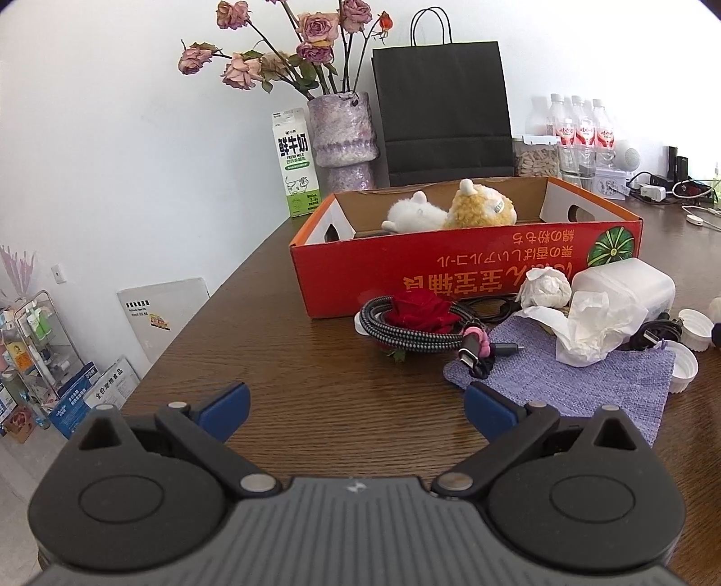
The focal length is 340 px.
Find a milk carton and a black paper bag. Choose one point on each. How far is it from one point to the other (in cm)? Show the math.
Milk carton: at (295, 162), depth: about 65.7 cm
Black paper bag: at (444, 113), depth: about 56.6 cm
Gap across the image: about 30.8 cm
Depth gap = 65.7 - 56.6 = 9.1 cm
Total distance = sqrt(gap across the image^2 + depth gap^2) = sqrt(30.8^2 + 9.1^2) = 32.1 cm
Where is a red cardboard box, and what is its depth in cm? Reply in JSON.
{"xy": [451, 266], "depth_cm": 26.6}
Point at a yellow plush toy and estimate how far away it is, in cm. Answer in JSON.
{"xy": [478, 208], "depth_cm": 24.9}
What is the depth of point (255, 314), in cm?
33.9
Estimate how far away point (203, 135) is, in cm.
73.3
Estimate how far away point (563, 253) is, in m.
0.25
